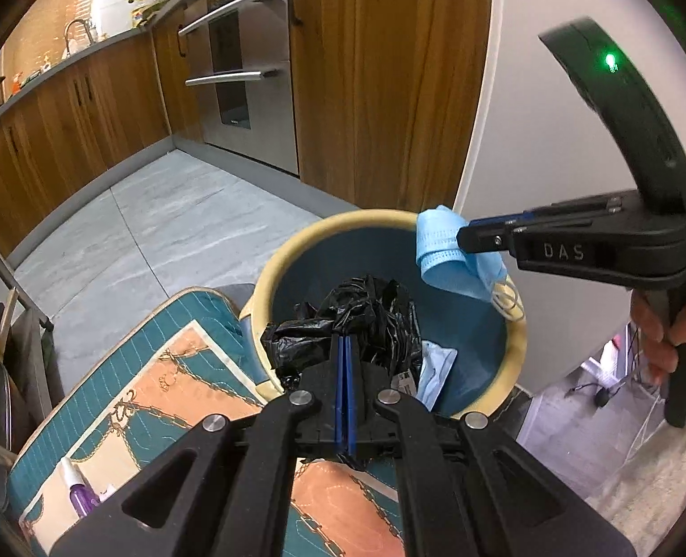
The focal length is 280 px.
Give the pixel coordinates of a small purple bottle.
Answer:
[79, 494]

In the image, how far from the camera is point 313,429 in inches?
2.76

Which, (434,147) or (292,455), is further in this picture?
(434,147)

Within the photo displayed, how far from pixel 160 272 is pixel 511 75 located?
31.57 inches

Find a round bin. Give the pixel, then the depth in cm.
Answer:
(274, 275), 25.7 cm

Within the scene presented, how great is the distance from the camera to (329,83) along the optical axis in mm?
439

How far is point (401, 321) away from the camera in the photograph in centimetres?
14.9

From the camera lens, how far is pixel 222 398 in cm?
20.0

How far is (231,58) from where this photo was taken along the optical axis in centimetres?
53.7

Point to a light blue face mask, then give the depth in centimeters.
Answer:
(448, 261), 17.8 centimeters

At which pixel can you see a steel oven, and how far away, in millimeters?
(247,74), 487 millimeters

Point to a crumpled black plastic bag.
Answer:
(359,315)

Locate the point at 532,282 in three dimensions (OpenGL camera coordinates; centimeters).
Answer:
(25.1, -0.5, -30.3)

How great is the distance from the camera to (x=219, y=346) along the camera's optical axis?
9.03 inches

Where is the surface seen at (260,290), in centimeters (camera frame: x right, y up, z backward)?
(-7.4, -1.0, -24.1)

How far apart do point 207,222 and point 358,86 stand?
1.901 feet

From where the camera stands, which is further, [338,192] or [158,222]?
[158,222]

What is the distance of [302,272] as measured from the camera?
299mm

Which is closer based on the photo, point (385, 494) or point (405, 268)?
point (385, 494)

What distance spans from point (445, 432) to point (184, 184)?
115.7 centimetres

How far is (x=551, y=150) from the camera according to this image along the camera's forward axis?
0.198 m

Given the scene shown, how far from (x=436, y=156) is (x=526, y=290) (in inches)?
10.10
